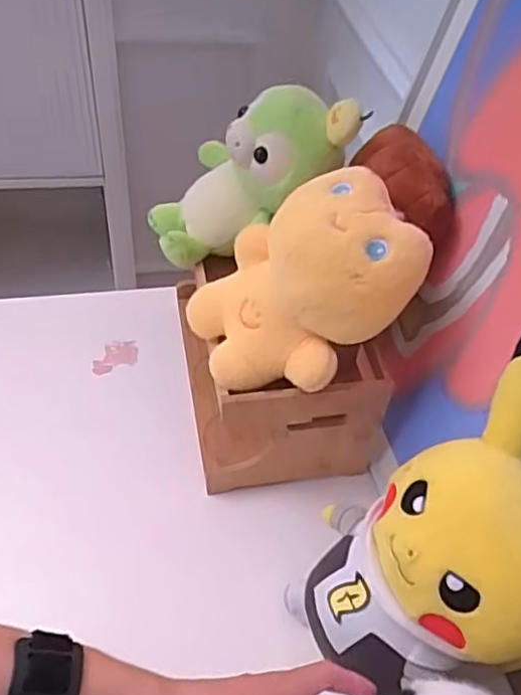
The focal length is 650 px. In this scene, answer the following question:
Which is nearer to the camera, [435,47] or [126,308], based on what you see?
[435,47]

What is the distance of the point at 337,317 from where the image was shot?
0.57 metres

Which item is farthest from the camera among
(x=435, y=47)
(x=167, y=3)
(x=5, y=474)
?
(x=167, y=3)

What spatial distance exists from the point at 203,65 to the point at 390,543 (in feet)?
4.27

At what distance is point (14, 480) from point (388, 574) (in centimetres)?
50.5

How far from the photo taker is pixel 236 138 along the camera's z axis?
0.69 m

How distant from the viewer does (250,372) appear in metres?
0.64

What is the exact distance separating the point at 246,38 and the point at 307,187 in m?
0.94

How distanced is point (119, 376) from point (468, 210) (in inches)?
18.97

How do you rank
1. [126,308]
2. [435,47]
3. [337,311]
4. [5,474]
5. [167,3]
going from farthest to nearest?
[167,3], [126,308], [5,474], [435,47], [337,311]

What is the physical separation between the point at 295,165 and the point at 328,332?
0.20m

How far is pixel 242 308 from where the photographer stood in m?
0.65

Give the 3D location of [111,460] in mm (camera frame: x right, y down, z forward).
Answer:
(-191, 144, 832)

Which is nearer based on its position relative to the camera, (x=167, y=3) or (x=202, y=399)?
(x=202, y=399)

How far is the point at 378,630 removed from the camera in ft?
1.75

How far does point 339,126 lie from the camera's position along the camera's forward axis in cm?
65.8

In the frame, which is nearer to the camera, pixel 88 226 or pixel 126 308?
pixel 126 308

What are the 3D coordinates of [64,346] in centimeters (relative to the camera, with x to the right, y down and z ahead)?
(-26.3, -0.1, 88.0)

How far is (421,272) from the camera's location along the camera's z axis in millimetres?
568

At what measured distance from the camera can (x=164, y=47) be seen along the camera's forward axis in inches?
56.74

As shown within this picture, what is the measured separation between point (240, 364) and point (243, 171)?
0.22 metres

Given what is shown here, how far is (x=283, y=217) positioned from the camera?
0.62 m

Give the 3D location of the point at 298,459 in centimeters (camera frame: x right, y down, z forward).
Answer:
(4.2, 12.4, 71.6)
